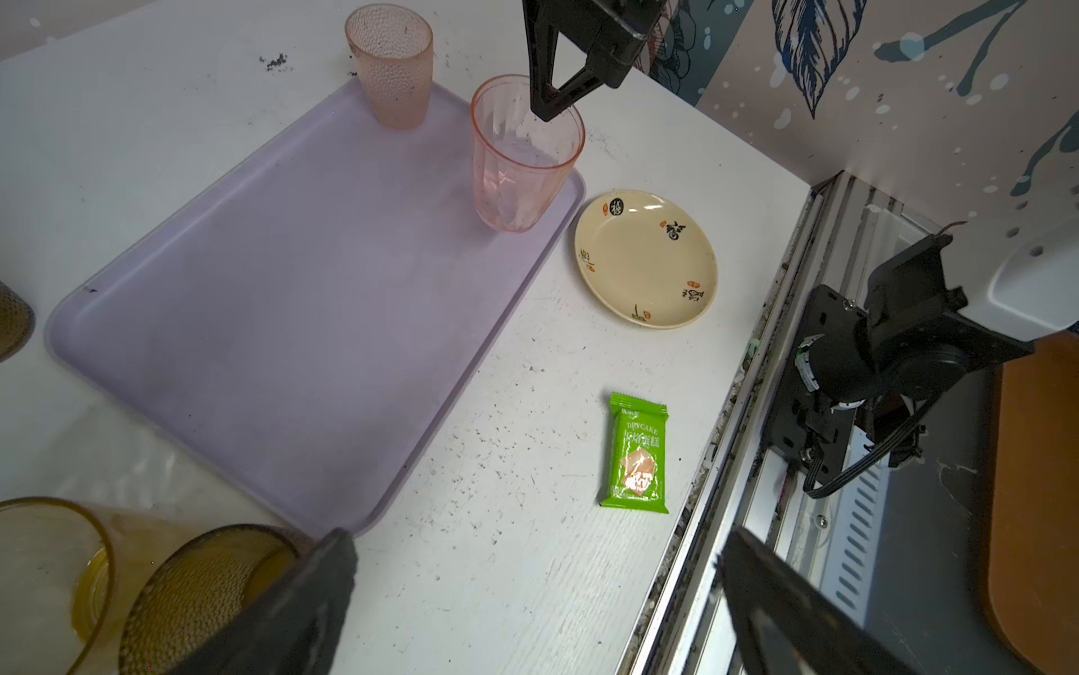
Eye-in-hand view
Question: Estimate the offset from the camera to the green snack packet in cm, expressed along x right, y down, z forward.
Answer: (7.5, 11.5, 29.3)

